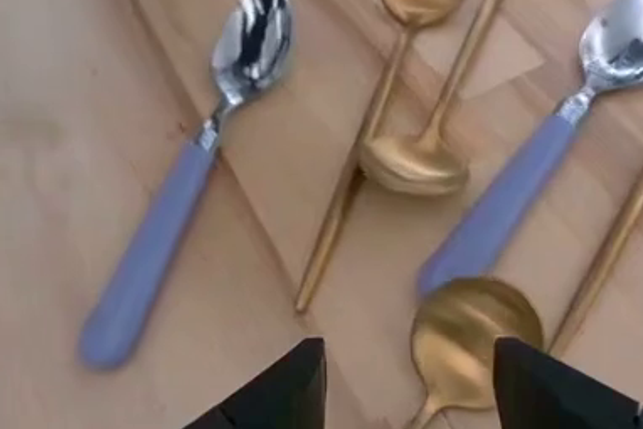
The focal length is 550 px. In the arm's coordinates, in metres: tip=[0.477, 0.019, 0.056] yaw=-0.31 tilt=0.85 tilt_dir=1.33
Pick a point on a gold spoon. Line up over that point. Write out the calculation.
Gold spoon: at (472, 337)
Where the gripper would land: (419, 420)
Offset right in the image ≈ 0.015 m
Offset up in the image ≈ 0.021 m
Image right, in the arm's axes = (cos(yaw), sin(yaw)) = (cos(-0.31), sin(-0.31)) = (0.952, -0.305)
Image up, in the arm's axes = (-sin(yaw), cos(yaw)) = (0.305, 0.952)
Move = offset right * image right + offset up * image up = 0.015 * (0.952, -0.305) + 0.021 * (0.305, 0.952) = (0.021, 0.015) m
Target = tip + move = (0.477, 0.019) + (0.021, 0.015) = (0.498, 0.034) m
Length of the move = sqrt(0.021^2 + 0.015^2) = 0.026 m
Lined up already (within 0.02 m)? 0.026 >= 0.02, so no
